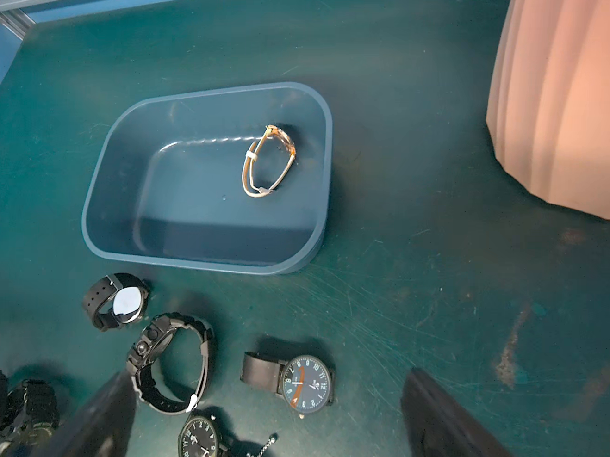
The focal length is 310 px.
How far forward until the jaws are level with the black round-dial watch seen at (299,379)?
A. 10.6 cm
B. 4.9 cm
A. 10.6 cm
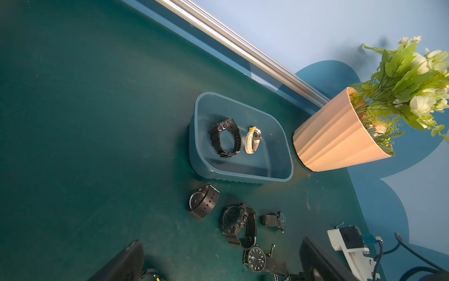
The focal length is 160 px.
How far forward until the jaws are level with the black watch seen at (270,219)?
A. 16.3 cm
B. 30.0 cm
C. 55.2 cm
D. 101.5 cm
A. 16.3 cm
